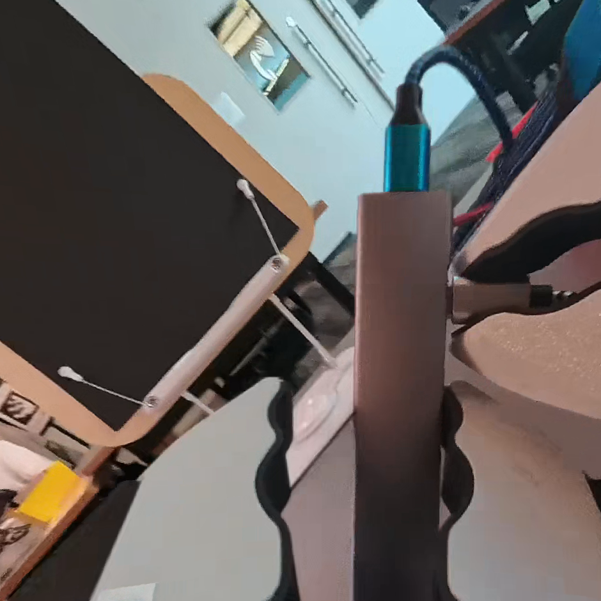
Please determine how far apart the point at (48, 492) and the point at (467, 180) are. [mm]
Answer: 3064
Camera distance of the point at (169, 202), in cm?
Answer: 58.2
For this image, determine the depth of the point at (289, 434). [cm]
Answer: 11.9
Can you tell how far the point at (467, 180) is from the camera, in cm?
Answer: 362.5
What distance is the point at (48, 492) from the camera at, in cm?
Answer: 182.1
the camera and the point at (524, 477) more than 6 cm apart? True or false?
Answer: true
